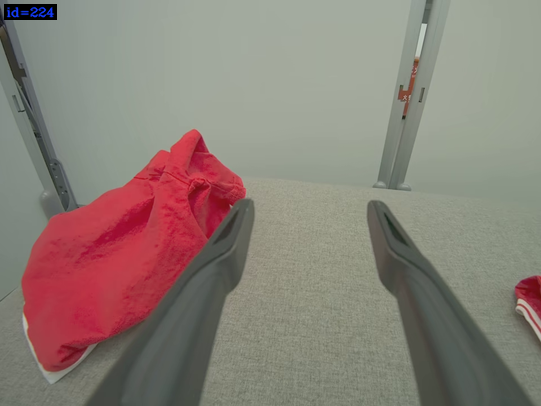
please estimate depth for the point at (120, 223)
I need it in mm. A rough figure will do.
272 millimetres.

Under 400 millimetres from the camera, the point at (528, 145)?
No.

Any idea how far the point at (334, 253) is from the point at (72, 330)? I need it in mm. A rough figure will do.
232 millimetres.

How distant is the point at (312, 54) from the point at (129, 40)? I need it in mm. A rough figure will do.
447 millimetres.

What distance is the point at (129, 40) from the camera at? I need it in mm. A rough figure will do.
685 millimetres.

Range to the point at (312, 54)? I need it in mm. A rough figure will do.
630 millimetres.

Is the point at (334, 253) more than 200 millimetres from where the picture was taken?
Yes.

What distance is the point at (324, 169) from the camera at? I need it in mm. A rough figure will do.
768 millimetres.

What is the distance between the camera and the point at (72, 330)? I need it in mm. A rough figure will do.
208 millimetres.

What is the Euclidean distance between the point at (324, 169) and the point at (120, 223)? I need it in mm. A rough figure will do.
588 millimetres.

